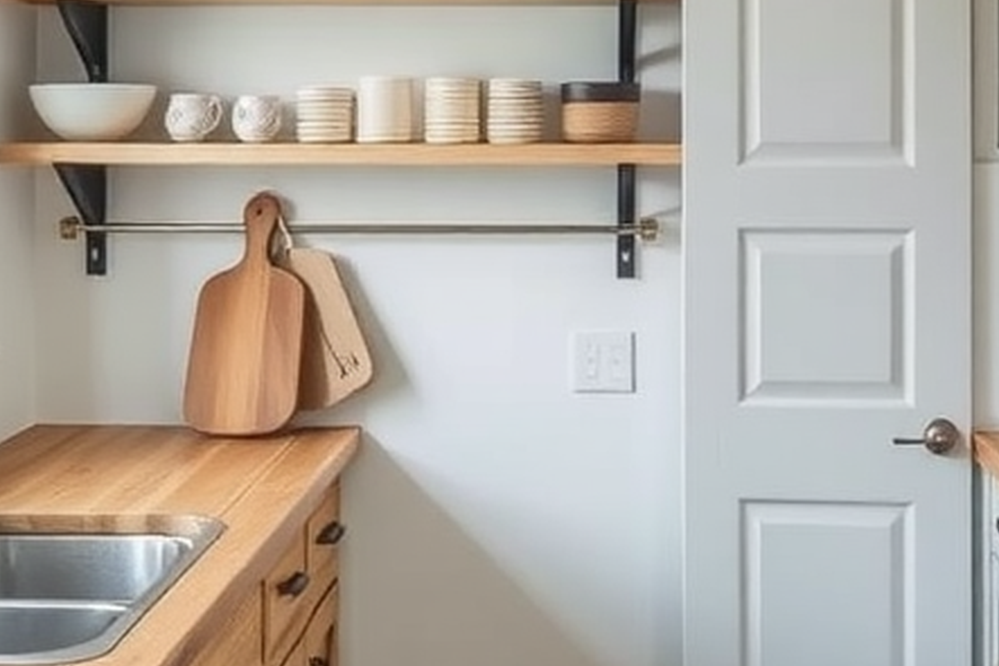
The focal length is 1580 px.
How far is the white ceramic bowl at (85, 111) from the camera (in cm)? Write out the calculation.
Edge pixels: (29, 97), (157, 97)
True size ≈ 21.0 cm
Apparent size = 157 - 29 = 128 px
Depth = focal length × true size / apparent size = 1580 × 21.0 / 128 = 259.2 cm
